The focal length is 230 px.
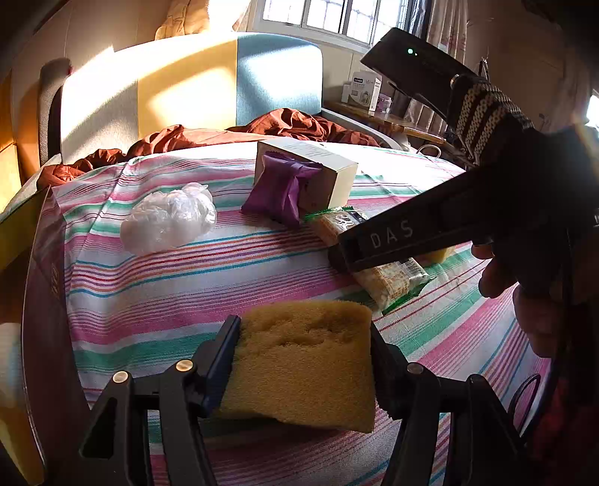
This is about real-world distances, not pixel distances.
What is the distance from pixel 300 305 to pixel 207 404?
0.061 metres

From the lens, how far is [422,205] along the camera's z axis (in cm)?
6.2

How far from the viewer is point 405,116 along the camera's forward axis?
123.4 centimetres

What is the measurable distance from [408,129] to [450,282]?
0.943 m

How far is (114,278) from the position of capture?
0.440 ft

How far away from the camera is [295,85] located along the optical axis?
2.420 feet

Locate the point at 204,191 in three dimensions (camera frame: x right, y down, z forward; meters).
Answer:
(-0.071, -0.054, 0.160)

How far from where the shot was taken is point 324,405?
0.073m

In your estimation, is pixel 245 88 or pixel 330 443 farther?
pixel 245 88

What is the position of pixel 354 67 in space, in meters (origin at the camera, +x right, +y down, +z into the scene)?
(0.344, -1.185, 0.994)

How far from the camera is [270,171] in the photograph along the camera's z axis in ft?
0.594

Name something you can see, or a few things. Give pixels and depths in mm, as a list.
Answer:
- striped sheet (149, 269): 139 mm
- yellow sponge (303, 358): 90 mm

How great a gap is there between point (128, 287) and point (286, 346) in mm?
118

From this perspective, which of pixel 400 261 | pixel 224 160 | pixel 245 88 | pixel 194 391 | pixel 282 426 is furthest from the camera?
pixel 245 88

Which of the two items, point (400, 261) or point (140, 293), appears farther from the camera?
point (400, 261)

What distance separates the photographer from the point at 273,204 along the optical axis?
0.183 metres

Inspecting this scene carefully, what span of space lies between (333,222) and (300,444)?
0.151 m

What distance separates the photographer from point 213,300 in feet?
0.434
